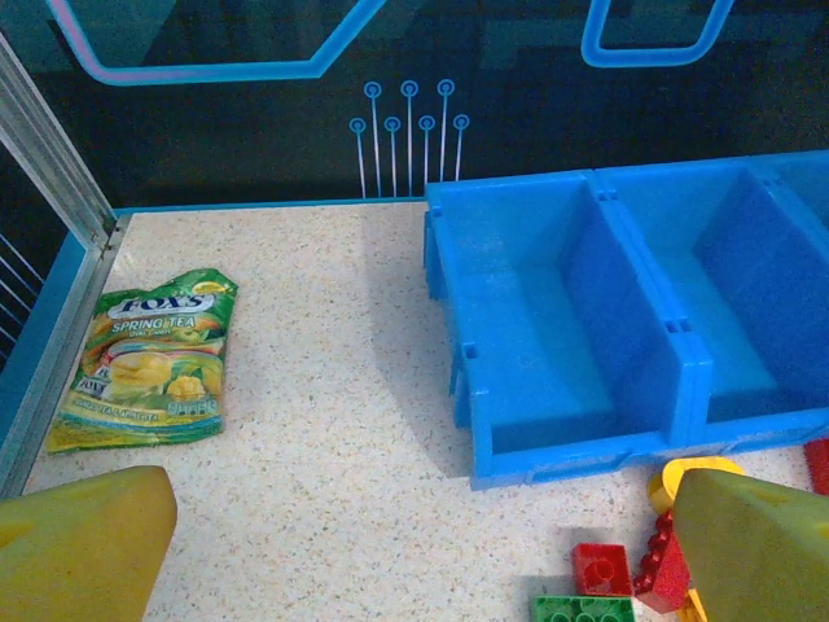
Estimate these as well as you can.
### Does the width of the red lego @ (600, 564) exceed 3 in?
No.

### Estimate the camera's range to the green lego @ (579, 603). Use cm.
32.9

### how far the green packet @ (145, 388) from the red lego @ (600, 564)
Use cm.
37.3

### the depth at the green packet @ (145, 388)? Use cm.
41.4

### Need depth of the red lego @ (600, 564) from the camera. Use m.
0.342

